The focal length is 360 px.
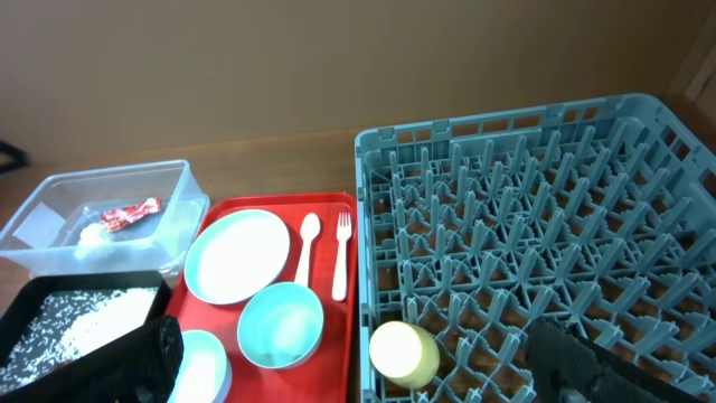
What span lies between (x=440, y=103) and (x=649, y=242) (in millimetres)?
437

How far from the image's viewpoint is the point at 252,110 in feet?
2.604

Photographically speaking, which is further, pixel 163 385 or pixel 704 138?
pixel 704 138

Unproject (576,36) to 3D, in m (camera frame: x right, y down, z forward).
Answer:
(0.400, -0.295, 0.646)

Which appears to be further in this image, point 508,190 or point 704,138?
point 704,138

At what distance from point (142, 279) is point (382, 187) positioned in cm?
43.7

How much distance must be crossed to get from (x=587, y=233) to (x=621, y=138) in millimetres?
222

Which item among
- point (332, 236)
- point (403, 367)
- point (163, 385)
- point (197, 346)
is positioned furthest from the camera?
point (332, 236)

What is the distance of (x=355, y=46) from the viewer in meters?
0.677

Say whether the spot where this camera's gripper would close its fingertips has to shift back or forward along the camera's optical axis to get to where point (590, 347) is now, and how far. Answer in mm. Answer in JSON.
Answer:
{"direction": "back", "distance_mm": 21}

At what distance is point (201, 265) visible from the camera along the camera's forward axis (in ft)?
2.046

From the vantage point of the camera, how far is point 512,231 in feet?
1.702

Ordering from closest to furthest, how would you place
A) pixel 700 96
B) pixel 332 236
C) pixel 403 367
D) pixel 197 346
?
1. pixel 403 367
2. pixel 197 346
3. pixel 332 236
4. pixel 700 96

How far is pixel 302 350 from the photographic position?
498mm

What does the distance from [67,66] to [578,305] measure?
99.3 cm

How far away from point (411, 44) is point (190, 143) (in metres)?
0.562

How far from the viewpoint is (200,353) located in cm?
50.5

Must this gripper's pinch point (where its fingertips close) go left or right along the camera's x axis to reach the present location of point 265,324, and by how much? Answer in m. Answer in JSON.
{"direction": "left", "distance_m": 0.129}

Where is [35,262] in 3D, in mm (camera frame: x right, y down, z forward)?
(-543, 106, 611)

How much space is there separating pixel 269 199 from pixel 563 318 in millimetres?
511

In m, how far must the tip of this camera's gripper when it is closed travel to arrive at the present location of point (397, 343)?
0.315

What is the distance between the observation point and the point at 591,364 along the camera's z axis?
71 millimetres

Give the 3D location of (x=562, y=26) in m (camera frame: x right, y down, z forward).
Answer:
(0.366, -0.307, 0.633)

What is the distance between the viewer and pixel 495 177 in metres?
0.590

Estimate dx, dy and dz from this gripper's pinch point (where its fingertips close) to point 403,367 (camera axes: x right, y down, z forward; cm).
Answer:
(5.1, 13.8, 27.9)

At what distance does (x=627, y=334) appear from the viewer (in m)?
0.445

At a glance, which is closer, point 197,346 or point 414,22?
point 197,346
